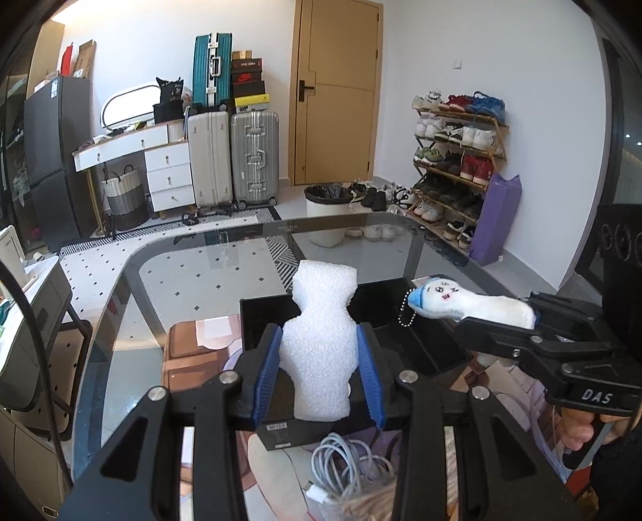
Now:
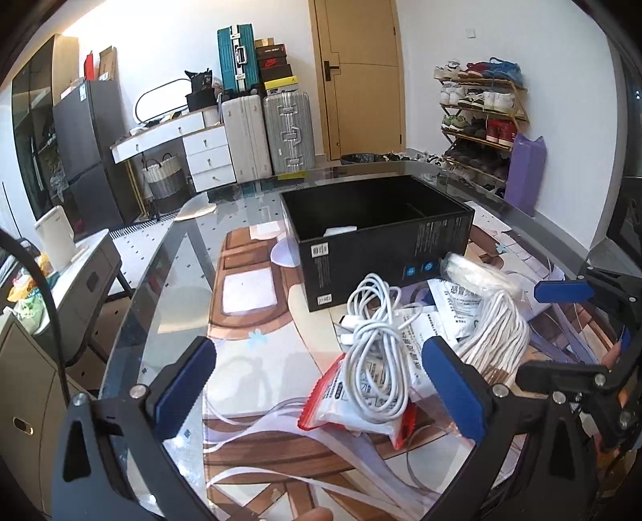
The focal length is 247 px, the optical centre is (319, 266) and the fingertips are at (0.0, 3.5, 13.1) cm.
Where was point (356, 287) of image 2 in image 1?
[319, 442]
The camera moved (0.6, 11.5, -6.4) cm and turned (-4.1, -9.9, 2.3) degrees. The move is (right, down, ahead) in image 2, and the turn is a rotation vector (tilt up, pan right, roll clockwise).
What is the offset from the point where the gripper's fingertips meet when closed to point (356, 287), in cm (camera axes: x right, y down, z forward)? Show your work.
In image 1: (319, 442)
Lens distortion: too large to triangulate
Depth by eye: about 21.7 cm
Right of the camera = (x - centre x) * depth / focal length = (356 - 319) * 21.7 / 247 = 3.3 cm
Down from the camera = (y - centre y) * depth / focal length = (287 - 266) * 21.7 / 247 = 1.8 cm
From the fingertips = (right, down, depth) - fingertips = (3.3, 1.8, 21.7) - (0.0, 3.5, 13.1) = (3.3, -1.7, 8.6) cm
Between the fingers? no
